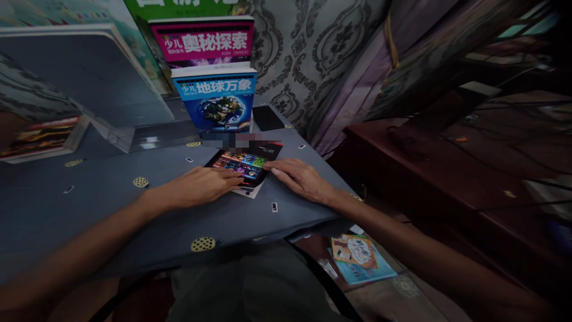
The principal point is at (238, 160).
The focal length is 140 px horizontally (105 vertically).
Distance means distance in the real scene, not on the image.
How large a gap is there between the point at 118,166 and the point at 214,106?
308 millimetres

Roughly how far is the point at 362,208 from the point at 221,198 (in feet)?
0.799

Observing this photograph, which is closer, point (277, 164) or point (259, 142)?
point (277, 164)

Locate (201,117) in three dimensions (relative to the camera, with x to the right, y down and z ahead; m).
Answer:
(-0.087, -0.135, 0.330)

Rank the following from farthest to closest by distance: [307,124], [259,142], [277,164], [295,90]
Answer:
[307,124], [295,90], [259,142], [277,164]

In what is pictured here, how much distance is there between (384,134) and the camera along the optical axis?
1.266ft

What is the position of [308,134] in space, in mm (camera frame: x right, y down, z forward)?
(488, -244, 980)

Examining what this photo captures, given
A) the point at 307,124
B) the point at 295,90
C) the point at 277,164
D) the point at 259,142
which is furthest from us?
the point at 307,124

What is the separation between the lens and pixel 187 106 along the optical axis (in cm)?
29.2

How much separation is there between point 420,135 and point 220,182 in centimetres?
56.7

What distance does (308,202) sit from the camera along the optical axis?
0.276m

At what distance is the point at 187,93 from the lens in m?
0.266

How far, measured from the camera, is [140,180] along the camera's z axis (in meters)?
0.327

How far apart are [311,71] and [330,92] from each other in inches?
8.02

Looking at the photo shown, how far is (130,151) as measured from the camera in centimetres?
39.8

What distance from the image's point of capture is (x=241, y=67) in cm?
26.3

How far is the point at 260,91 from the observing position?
646 mm

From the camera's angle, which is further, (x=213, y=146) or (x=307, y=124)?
(x=307, y=124)

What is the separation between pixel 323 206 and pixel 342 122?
2.651ft

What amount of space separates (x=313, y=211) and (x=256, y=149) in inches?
8.51

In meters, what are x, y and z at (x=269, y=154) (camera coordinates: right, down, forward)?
(0.079, -0.020, 0.354)

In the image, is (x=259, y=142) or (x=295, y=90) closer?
(x=259, y=142)

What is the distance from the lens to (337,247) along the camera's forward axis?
0.824 m
